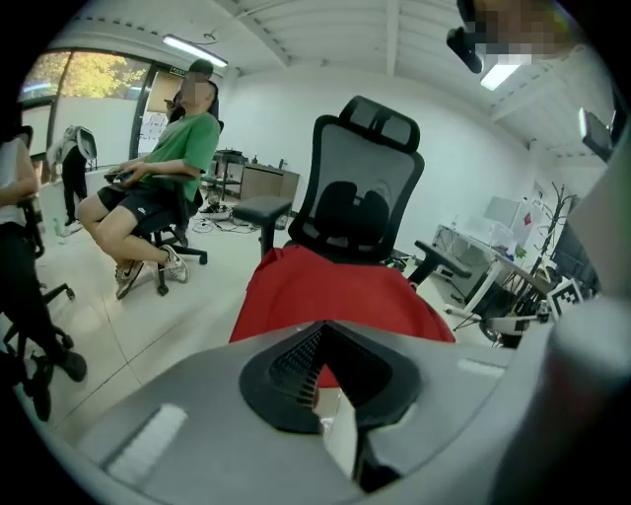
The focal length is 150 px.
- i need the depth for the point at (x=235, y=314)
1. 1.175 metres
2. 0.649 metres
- 2. 0.649 metres
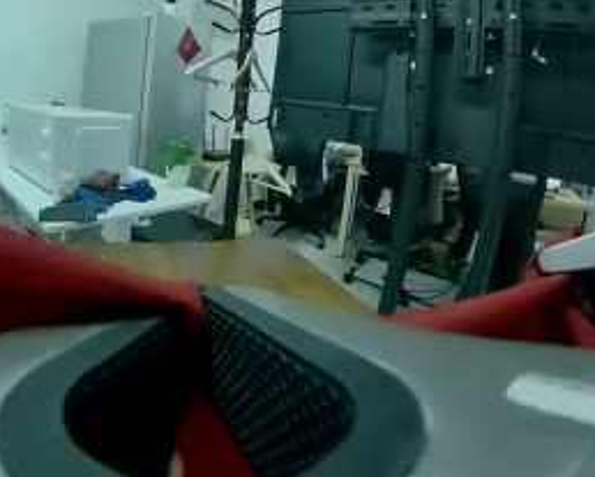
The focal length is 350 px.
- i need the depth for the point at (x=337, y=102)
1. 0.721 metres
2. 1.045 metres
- 2. 1.045 metres
